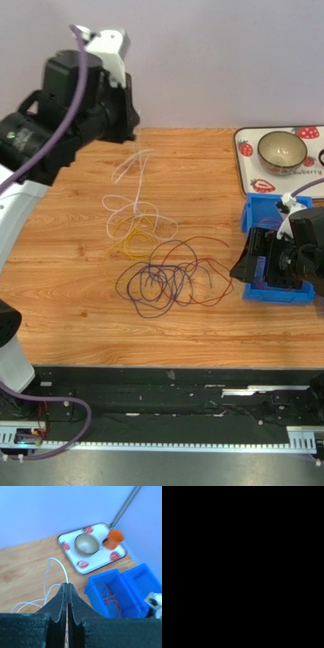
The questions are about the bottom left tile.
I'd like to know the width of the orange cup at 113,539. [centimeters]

11.5 centimeters

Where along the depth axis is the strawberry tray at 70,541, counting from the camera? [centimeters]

80.7 centimeters

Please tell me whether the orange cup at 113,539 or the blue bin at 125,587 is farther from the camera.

the orange cup

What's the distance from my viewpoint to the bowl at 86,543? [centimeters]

78.4 centimeters

